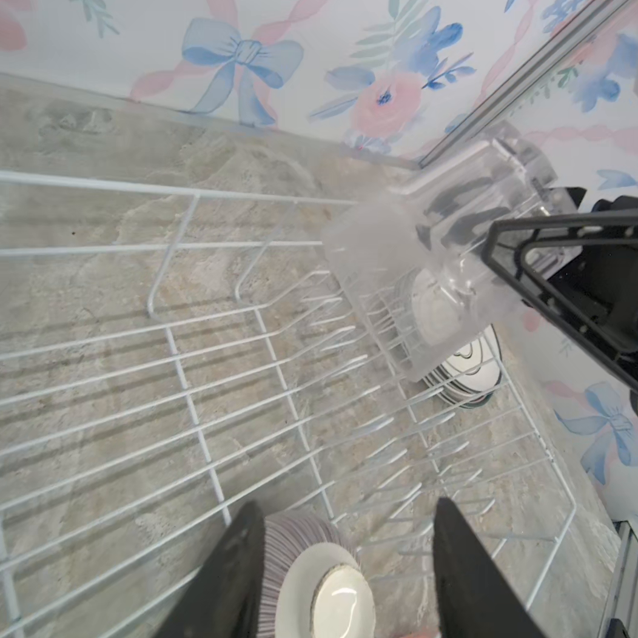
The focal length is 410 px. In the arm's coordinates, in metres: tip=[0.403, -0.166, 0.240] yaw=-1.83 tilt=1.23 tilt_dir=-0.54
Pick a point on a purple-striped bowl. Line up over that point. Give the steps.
Purple-striped bowl: at (319, 581)
Going straight down, the gripper lands at: (100, 590)
Gap right in the picture: about 0.099 m
Gap up in the picture: about 0.004 m
Picture right, in the arm's axes = (cos(yaw), sin(yaw)) = (cos(-1.83), sin(-1.83)) = (-0.256, -0.967)
Picture up, in the arm's axes = (-sin(yaw), cos(yaw)) = (0.967, -0.256)
Move = gap right * picture right + gap up * picture up = 0.099 * (-0.256, -0.967) + 0.004 * (0.967, -0.256) = (-0.021, -0.097) m
Target = tip + move = (0.403, -0.166) + (-0.021, -0.097) = (0.382, -0.263) m
Length of the move = sqrt((-0.021)^2 + (-0.097)^2) = 0.099 m
Lined up before moving (within 0.02 m)? 0.099 >= 0.02, so no
